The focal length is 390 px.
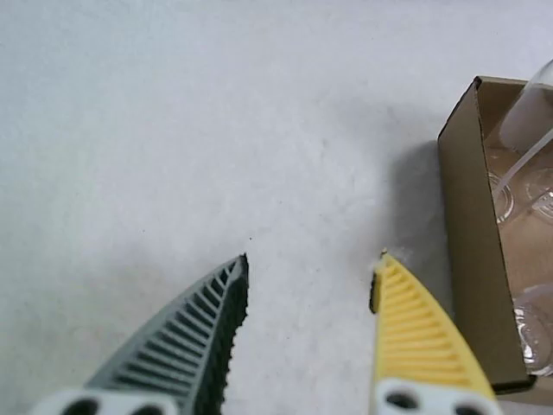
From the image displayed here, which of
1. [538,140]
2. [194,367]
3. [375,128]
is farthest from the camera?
[375,128]

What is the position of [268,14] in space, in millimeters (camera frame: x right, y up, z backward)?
(-8, 164, -329)

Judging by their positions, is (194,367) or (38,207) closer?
(194,367)

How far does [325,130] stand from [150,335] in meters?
0.207

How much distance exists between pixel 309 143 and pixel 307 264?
8.7 centimetres

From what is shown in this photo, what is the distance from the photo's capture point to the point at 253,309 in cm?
20.0

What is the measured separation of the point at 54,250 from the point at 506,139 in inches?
9.45

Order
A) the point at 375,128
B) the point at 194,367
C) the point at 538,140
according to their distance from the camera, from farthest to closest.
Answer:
the point at 375,128 > the point at 538,140 > the point at 194,367

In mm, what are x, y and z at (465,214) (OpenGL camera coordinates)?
(100, -3, -208)

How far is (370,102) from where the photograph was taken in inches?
11.30

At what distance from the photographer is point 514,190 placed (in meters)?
0.241

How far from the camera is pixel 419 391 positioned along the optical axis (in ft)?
0.245

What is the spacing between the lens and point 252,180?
0.242 meters

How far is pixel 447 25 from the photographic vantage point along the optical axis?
1.115 ft

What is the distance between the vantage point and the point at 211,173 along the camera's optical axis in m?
0.243

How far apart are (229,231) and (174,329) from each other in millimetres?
130

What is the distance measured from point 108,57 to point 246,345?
0.760ft

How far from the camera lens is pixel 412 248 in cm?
22.6

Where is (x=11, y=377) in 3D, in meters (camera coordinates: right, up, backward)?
(-0.120, -0.076, -0.176)

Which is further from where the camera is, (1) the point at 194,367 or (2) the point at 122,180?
(2) the point at 122,180

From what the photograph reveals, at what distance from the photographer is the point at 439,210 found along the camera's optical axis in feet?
0.790

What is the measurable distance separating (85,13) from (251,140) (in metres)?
0.184
